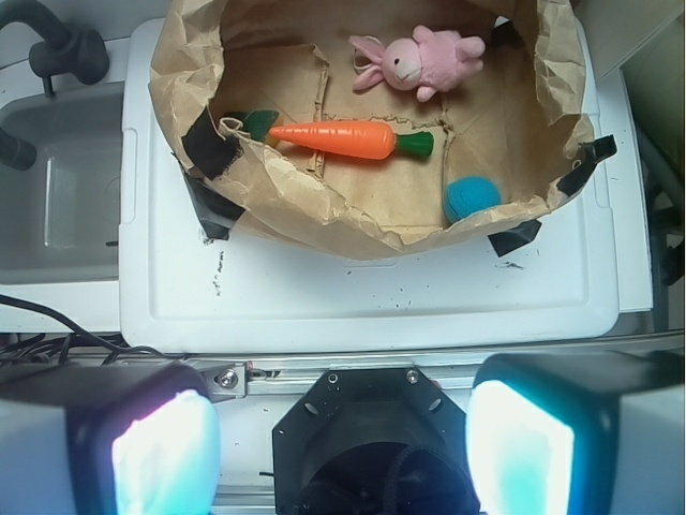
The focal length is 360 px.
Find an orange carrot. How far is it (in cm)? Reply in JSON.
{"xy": [347, 140], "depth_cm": 26.8}
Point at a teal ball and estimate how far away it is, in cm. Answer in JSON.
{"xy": [472, 196], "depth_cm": 24.7}
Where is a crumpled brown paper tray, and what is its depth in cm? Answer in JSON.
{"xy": [322, 221], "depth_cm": 16.7}
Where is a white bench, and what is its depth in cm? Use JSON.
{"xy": [364, 295], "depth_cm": 28.3}
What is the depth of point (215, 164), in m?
0.17
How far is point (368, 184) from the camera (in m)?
0.29
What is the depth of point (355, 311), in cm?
28.2
